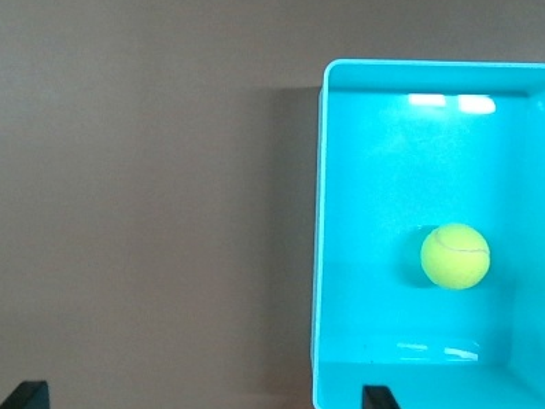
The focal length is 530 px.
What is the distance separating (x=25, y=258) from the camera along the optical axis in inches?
22.08

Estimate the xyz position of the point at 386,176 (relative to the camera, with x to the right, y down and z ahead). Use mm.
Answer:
(121, -30, 574)

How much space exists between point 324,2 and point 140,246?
1.059ft

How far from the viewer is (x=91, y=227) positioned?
1.843 feet

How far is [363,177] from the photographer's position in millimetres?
573

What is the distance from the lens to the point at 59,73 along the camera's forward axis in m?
0.548

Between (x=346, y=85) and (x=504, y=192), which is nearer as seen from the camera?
(x=346, y=85)

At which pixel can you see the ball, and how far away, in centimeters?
(455, 255), 52.3 centimeters

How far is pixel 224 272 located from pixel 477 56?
0.352m

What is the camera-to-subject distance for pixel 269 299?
22.73 inches

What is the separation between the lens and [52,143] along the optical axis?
0.553m

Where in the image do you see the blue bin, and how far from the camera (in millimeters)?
[343, 229], 577 millimeters

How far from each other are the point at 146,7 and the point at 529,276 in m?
0.490

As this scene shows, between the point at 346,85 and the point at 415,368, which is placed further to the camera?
the point at 415,368

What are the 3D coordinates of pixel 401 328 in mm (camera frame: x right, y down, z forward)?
(140, 136, 588)

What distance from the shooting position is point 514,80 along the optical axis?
1.695 feet

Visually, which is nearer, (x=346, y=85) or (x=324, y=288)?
(x=346, y=85)

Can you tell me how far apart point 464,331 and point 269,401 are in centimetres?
22.7

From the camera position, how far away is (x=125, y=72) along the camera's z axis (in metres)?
0.551
